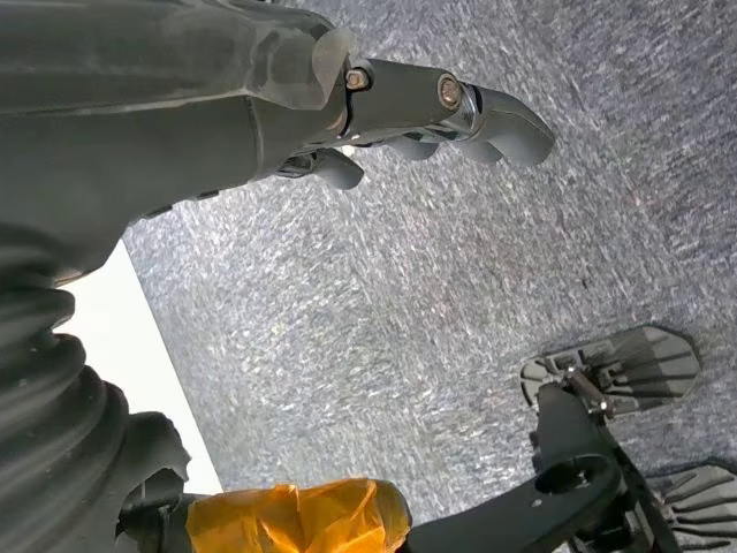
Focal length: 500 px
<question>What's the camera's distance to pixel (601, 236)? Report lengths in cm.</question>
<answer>62.1cm.</answer>
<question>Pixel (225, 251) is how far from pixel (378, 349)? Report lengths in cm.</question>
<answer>49.8cm.</answer>
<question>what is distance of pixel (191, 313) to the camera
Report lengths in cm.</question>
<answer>138.5cm.</answer>
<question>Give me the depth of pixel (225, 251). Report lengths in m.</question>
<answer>1.222m.</answer>
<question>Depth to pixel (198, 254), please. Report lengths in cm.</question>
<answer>130.0cm.</answer>
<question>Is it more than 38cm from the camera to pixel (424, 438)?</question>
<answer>Yep.</answer>
